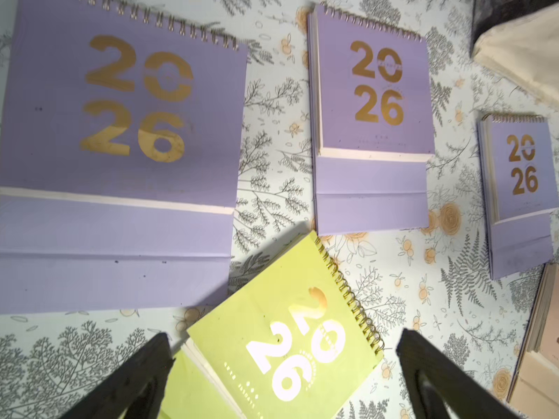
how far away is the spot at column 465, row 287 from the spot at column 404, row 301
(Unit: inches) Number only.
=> 4.3
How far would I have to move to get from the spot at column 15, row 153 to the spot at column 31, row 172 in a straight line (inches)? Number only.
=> 0.6
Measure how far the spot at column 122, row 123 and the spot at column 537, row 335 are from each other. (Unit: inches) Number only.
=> 22.9
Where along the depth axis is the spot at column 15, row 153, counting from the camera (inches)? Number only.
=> 6.1
